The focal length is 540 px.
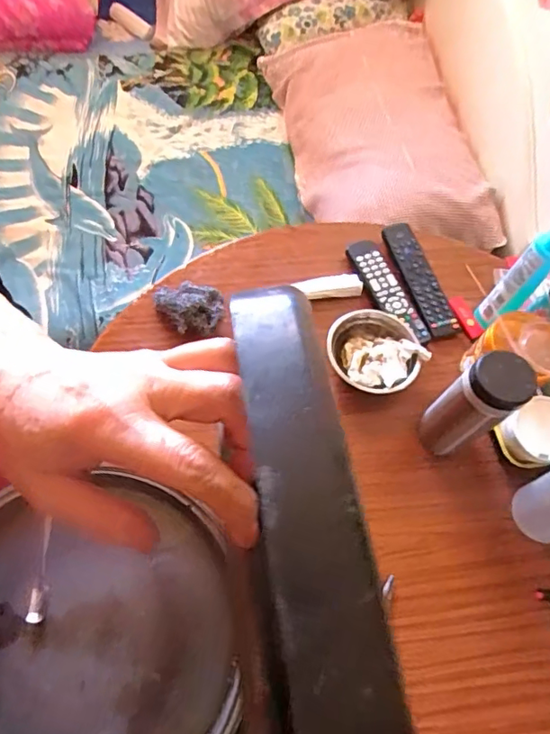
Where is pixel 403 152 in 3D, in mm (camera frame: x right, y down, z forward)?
(248, -422, 1095)

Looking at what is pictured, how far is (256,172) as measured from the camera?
4.013ft

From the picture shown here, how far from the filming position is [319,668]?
15.1 cm

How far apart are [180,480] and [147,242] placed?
99.7 centimetres

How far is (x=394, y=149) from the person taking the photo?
3.653 ft

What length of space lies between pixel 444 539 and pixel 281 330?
21.56 inches

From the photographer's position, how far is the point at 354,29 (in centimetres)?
118.3

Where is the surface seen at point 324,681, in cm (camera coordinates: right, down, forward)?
(1.3, 8.7, 15.0)

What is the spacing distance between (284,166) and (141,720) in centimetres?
106.6

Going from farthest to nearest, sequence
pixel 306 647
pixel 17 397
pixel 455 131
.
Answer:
pixel 455 131, pixel 17 397, pixel 306 647

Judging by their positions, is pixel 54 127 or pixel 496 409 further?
pixel 54 127

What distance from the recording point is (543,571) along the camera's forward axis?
0.667 meters

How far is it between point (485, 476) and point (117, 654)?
491 millimetres

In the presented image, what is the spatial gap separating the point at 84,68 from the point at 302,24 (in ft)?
1.672

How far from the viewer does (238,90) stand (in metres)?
1.283

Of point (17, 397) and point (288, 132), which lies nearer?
point (17, 397)

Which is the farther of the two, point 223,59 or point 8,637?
point 223,59

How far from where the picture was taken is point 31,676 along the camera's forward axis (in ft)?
1.673

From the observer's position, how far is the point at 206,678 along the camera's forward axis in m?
0.521

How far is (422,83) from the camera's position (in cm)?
110.3

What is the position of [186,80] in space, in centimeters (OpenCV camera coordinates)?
(-21.7, -68.8, 128.6)

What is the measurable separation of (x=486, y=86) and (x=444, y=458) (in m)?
0.875

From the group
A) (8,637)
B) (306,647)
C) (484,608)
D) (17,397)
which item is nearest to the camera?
(306,647)
